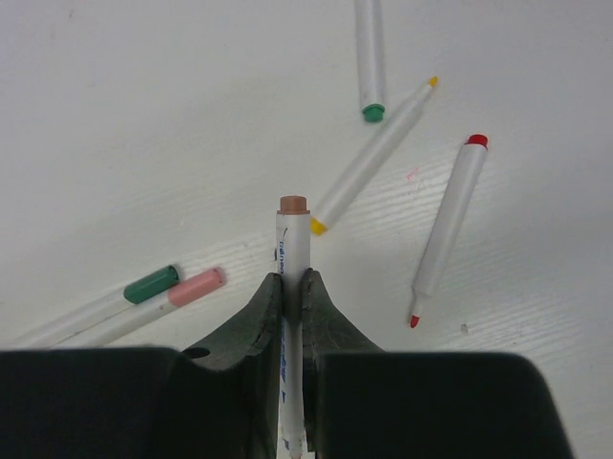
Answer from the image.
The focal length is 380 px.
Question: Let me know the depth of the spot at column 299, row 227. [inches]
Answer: 5.3 inches

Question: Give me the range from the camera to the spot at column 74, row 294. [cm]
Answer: 23.3 centimetres

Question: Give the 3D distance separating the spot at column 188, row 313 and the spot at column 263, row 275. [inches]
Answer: 2.0 inches

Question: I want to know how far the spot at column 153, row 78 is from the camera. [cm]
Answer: 23.6 centimetres

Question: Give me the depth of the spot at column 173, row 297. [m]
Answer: 0.217 metres

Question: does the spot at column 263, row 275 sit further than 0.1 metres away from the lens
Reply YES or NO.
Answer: YES

